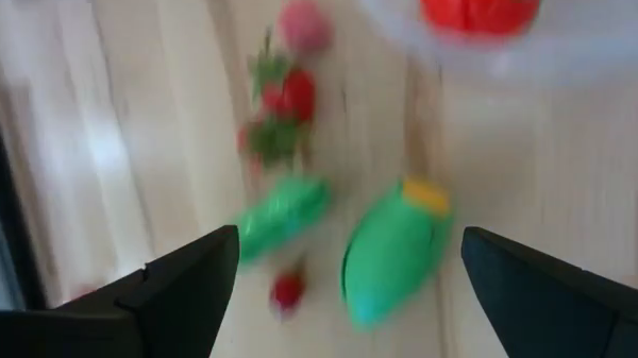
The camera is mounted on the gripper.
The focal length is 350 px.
depth from camera for the spot at pixel (205, 330)
(in centimetres) A rough figure will do. Digits only.
8

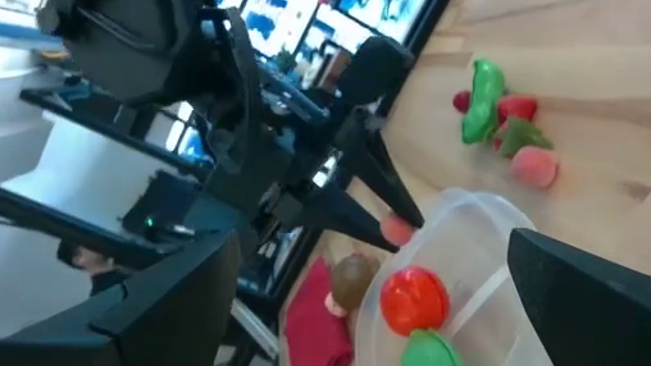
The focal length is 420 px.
depth from camera for the spot at pixel (605, 143)
(in centimetres) A rough figure will do. Digits only.
27

